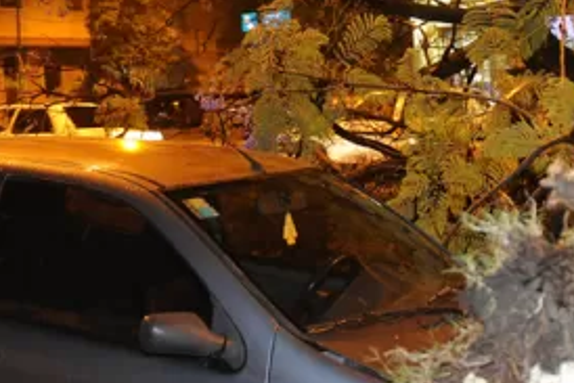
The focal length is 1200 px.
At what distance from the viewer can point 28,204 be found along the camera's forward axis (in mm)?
4858

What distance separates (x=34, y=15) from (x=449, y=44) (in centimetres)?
3748

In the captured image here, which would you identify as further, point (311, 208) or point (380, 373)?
point (311, 208)

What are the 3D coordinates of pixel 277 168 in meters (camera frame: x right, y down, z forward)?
(-0.04, -0.10, 5.14)

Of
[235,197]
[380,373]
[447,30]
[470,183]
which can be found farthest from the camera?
[447,30]

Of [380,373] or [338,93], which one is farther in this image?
[338,93]

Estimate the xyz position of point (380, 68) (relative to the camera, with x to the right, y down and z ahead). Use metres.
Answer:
(0.52, -0.68, 6.73)

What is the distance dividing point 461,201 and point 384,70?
134cm

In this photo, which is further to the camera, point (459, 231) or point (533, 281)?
point (459, 231)

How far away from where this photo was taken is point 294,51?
589 cm

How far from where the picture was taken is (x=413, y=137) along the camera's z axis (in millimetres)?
6068

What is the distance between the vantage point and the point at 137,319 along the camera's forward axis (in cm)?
447

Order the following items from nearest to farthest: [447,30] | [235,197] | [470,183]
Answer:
1. [235,197]
2. [470,183]
3. [447,30]

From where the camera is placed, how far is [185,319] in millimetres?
4106

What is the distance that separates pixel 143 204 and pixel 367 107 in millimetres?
2182

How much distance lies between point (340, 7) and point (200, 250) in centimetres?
492

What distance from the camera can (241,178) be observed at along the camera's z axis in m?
4.87

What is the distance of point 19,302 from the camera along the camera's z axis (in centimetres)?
469

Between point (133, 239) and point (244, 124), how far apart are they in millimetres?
2816

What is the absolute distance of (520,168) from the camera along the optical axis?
193 inches

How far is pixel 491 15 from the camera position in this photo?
5888mm

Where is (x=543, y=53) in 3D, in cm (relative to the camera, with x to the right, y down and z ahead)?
(138, -75, 650)

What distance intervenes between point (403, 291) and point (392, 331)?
43cm
